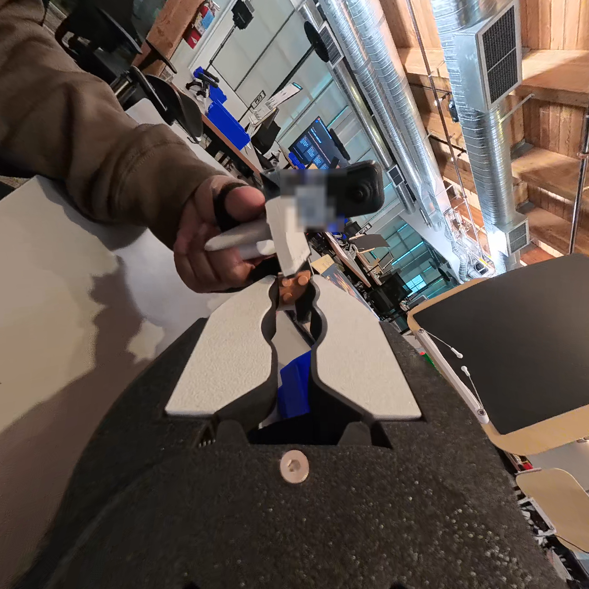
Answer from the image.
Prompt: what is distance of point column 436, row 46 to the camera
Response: The depth is 356.4cm.

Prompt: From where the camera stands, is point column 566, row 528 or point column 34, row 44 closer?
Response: Point column 34, row 44.

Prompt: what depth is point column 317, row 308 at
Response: Estimated at 10.1cm.

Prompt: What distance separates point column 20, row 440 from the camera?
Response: It's about 12.9cm away.

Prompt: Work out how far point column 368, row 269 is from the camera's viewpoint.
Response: Point column 368, row 269 sits about 471.0cm away.

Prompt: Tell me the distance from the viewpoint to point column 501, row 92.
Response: Around 226.6cm.

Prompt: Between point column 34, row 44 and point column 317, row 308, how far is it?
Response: It comes to 32.7cm.

